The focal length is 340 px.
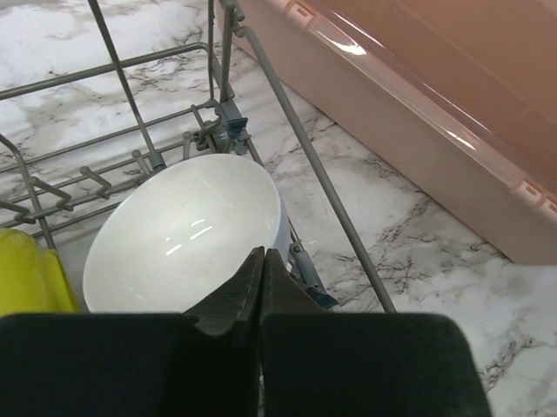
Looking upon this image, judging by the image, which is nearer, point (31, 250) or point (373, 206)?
point (31, 250)

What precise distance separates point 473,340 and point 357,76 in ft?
0.858

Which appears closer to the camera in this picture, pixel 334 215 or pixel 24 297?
pixel 24 297

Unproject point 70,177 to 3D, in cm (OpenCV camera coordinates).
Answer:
(-18.0, -3.0, 28.9)

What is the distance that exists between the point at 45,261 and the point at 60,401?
0.187 metres

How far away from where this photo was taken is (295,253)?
0.221 m

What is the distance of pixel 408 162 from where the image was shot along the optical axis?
31.3 centimetres

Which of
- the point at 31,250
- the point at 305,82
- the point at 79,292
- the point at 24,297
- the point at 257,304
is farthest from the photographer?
the point at 305,82

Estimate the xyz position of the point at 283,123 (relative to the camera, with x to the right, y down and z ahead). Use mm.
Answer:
(2, -89, 340)

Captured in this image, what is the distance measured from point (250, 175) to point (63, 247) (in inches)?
7.50

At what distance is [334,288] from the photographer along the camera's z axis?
1.001 ft

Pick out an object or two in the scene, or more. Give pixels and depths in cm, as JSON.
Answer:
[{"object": "white bowl", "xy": [184, 229], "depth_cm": 20.0}, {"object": "pink box", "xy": [418, 104], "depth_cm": 23.4}]

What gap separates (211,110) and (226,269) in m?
0.198

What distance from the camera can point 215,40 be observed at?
351mm

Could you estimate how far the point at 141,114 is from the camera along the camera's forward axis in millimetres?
315

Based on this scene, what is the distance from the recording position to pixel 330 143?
34.4 cm

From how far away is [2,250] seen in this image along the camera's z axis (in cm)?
16.5

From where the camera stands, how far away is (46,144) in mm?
292
